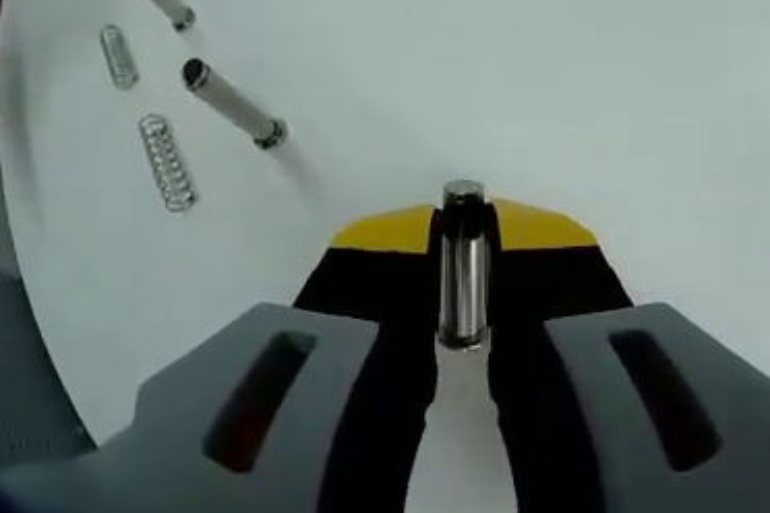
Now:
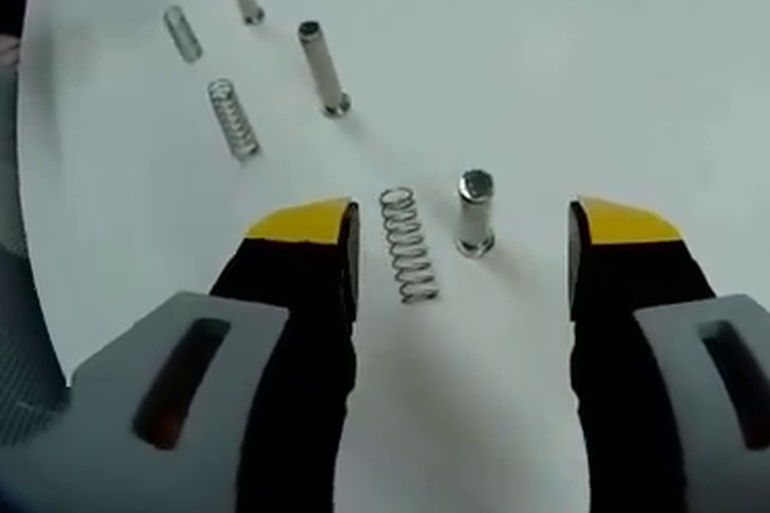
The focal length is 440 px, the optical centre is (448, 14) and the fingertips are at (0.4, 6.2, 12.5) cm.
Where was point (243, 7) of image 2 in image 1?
[168, 12]
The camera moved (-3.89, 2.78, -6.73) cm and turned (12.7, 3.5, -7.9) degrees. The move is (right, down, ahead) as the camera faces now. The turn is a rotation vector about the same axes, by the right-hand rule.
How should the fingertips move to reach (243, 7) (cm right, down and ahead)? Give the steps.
Match in image 1: (168, 12)
Lens distortion: too large to triangulate
Estimated depth ≈ 27.5 cm
Right of the camera ≈ -13.9 cm
Down from the camera ≈ -0.5 cm
Offset = (right, down, depth) − fingertips = (-13.9, -0.5, 27.5) − (0.4, 6.2, 12.5) = (-14.3, -6.7, 15.0) cm
Would closing now pinch that exact spot? no
